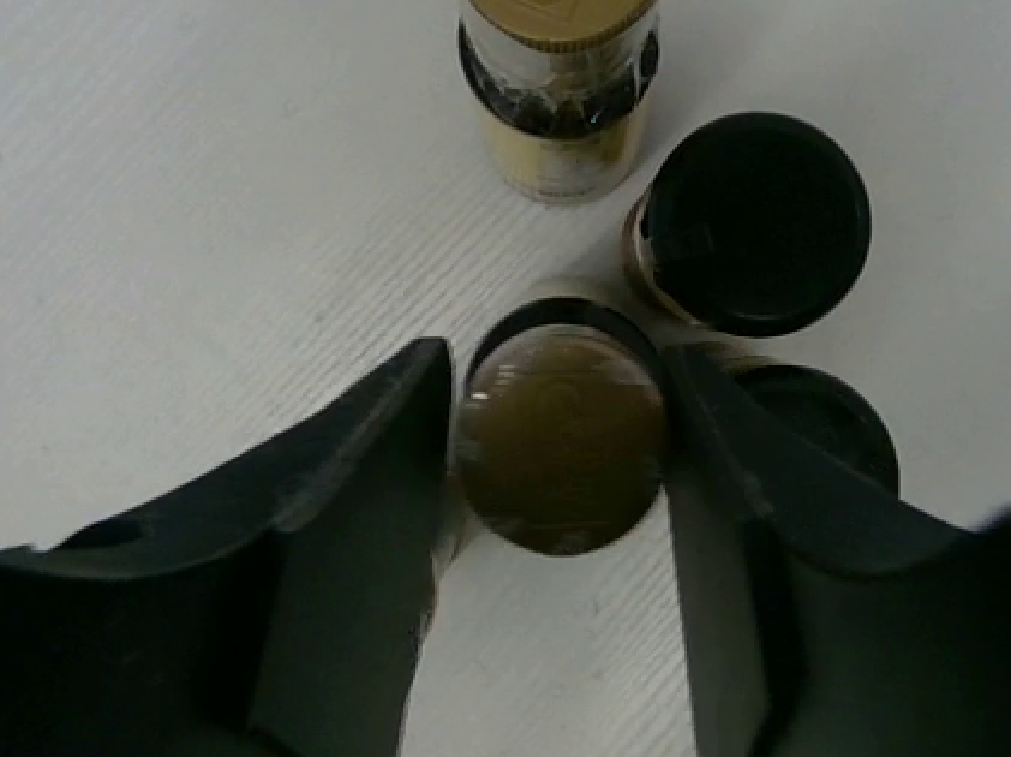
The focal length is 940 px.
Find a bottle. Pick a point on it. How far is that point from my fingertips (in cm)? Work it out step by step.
Where the fingertips would meet: at (555, 362), depth ≈ 14.9 cm
Bottle: at (560, 445), depth ≈ 11.5 cm
Ahead = object depth - fingertip depth = 11.5 - 14.9 = -3.4 cm
Right of the fingertips ≈ 0.2 cm
Down from the fingertips ≈ 0.6 cm
Straight-line distance = √(ahead² + right² + down²) = √((-3.4)² + 0.2² + 0.6²) = 3.5 cm
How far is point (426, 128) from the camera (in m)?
0.269
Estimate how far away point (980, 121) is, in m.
0.274
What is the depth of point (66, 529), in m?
0.261
